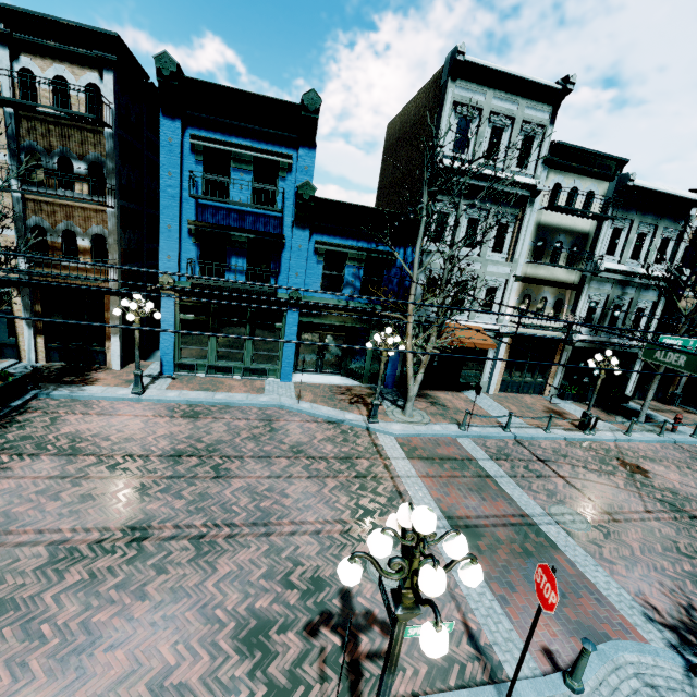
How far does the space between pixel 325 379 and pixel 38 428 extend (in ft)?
34.1

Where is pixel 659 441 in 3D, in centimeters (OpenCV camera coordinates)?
(1400, 419, 1569)

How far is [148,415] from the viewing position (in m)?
11.7

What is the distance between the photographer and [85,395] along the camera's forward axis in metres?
12.1

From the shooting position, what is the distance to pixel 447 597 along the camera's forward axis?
6742mm

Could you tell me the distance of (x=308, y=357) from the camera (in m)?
17.2

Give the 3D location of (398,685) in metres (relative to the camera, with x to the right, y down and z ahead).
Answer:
(0.74, 5.04, 5.21)

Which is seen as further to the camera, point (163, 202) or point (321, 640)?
point (163, 202)

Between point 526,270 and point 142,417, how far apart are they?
706 inches

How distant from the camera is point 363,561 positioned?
7266 mm

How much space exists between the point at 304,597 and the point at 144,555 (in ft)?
10.4

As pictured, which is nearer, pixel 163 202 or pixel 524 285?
pixel 163 202

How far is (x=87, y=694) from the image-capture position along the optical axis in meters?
4.61

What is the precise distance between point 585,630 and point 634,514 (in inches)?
214

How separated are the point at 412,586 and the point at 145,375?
14376 millimetres

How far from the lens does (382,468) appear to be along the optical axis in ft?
34.9

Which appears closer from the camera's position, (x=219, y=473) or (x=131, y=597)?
(x=131, y=597)

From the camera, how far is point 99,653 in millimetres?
5055

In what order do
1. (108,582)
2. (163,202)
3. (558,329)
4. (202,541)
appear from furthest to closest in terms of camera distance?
1. (558,329)
2. (163,202)
3. (202,541)
4. (108,582)

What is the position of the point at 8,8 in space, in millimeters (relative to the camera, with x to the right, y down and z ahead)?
(-10597, -10597, 10852)

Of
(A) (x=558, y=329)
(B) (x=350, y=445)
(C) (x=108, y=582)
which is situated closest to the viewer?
(C) (x=108, y=582)

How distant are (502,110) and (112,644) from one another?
20221 mm

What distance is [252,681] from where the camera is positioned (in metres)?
5.00
